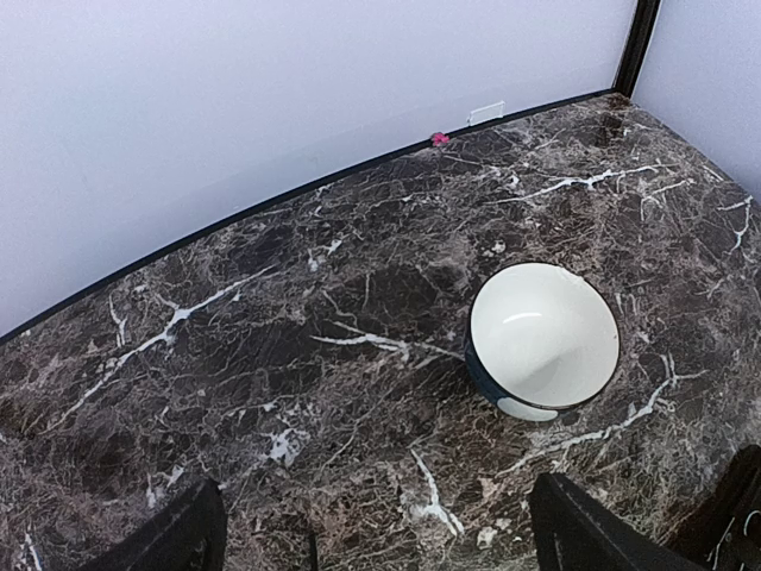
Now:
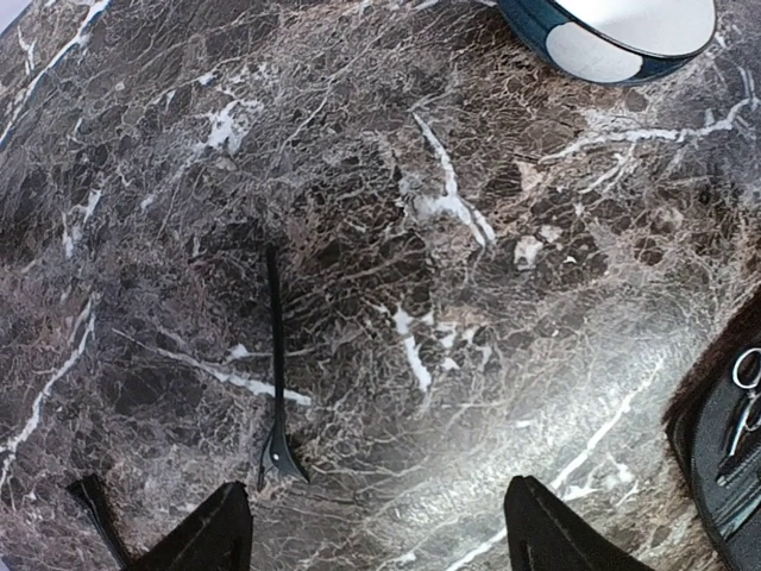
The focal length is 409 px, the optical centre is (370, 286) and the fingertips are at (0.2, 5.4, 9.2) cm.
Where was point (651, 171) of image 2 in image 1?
[580, 467]
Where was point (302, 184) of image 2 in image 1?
[335, 494]
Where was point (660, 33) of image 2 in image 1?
[572, 387]
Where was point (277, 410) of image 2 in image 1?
out of view
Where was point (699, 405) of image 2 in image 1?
out of view
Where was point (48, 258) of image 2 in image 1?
[131, 502]
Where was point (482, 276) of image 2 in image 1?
[454, 555]
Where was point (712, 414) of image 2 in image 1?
out of view
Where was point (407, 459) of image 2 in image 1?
out of view
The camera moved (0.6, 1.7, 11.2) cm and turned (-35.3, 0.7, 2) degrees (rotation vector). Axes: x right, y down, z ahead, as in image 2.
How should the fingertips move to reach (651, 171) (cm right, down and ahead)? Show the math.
Same point in image 1: (580, 467)
Lens distortion: too large to triangulate
Depth: about 17.5 cm
Right of the camera: about 14.8 cm
Down from the camera: about -6.1 cm
From the fingertips = (right, down, depth) - fingertips = (14.8, -6.1, 17.5) - (0.2, 5.4, 9.2) = (14.6, -11.5, 8.3) cm
Would the fingertips close on that exact spot? no
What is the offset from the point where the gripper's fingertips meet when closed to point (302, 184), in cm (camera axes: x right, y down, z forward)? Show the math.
Same point in image 1: (335, 494)
Lens distortion: too large to triangulate
Depth: about 18.6 cm
Right of the camera: about -3.2 cm
Down from the camera: about -4.8 cm
From the fingertips = (right, down, depth) - fingertips = (-3.2, -4.8, 18.6) - (0.2, 5.4, 9.2) = (-3.4, -10.2, 9.4) cm
Would the fingertips close on that exact spot? no
